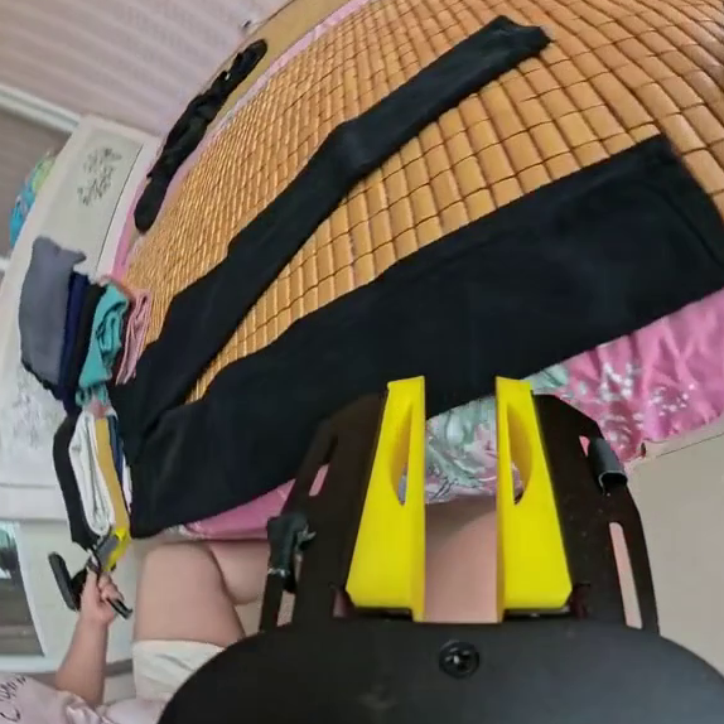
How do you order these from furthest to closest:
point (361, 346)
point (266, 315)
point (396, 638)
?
1. point (266, 315)
2. point (361, 346)
3. point (396, 638)

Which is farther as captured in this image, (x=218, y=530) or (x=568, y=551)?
(x=218, y=530)

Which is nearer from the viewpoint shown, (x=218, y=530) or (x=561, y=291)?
(x=561, y=291)

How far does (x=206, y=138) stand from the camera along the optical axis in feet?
3.27

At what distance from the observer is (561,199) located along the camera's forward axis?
0.697ft

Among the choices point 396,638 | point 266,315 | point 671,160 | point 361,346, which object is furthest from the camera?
point 266,315

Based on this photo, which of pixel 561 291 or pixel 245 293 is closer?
pixel 561 291

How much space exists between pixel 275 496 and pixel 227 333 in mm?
231

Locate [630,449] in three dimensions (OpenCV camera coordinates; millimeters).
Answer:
(177, 59, 185)

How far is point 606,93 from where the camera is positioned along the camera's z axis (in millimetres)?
199

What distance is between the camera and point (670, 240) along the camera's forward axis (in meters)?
0.16

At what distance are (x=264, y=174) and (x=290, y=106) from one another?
17.0 centimetres

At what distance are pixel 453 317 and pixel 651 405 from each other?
0.499ft

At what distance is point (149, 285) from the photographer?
3.054ft

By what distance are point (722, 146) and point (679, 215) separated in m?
0.08

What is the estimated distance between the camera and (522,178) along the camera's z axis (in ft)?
0.79

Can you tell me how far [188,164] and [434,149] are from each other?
3.532 feet

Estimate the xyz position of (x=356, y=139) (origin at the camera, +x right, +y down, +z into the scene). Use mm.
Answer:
(-19, -260, 376)

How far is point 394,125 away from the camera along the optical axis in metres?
0.34

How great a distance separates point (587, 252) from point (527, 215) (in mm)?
57

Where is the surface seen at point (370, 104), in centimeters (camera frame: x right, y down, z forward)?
(-0.9, -34.4, 41.0)

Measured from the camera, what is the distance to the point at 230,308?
49.1 cm

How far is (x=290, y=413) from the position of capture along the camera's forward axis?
14.10 inches
